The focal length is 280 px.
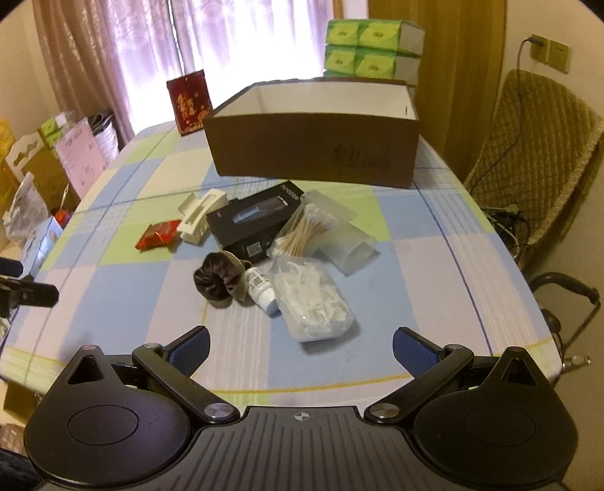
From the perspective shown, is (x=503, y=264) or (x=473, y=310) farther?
(x=503, y=264)

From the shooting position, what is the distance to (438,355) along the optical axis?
0.088m

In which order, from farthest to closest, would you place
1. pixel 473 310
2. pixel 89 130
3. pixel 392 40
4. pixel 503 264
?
1. pixel 89 130
2. pixel 392 40
3. pixel 503 264
4. pixel 473 310

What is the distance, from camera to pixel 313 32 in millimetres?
1061

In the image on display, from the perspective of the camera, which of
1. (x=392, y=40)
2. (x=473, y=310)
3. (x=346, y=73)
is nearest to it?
(x=473, y=310)

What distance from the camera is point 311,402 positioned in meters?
0.221

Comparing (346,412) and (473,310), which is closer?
(346,412)

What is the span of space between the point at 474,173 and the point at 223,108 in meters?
0.857

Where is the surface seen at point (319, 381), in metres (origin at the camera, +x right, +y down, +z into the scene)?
(0.016, 0.105, 0.233)

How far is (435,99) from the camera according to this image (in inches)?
28.63

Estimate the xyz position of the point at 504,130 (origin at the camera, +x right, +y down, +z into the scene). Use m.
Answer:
(0.626, -0.405, 0.633)

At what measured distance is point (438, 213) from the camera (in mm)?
362

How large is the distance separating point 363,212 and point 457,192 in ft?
0.559

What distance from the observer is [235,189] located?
0.439 m

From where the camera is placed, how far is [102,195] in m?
0.489

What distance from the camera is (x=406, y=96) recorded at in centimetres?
45.8

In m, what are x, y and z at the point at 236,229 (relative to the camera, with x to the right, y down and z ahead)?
(-0.072, -0.036, 0.307)

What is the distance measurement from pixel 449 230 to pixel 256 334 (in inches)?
10.77

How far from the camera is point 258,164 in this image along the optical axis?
0.434 metres

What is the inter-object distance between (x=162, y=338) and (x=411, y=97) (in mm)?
526

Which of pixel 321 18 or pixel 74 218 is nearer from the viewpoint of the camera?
pixel 74 218

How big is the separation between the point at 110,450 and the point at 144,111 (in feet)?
5.663

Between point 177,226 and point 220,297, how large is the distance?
0.143 meters
